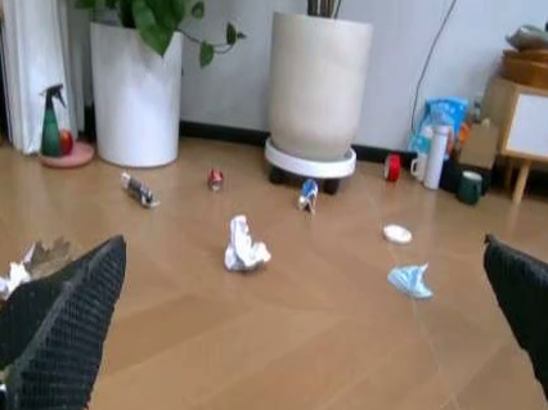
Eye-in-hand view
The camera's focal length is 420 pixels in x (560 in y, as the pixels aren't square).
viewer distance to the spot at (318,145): 65 inches
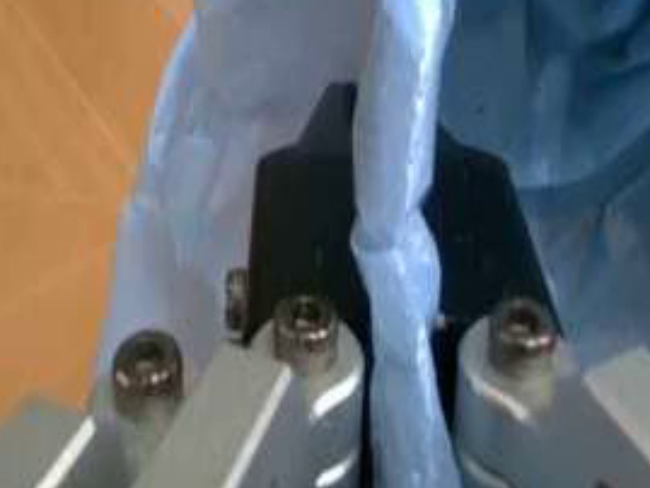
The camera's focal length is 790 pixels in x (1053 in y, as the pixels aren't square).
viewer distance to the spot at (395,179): 4 inches
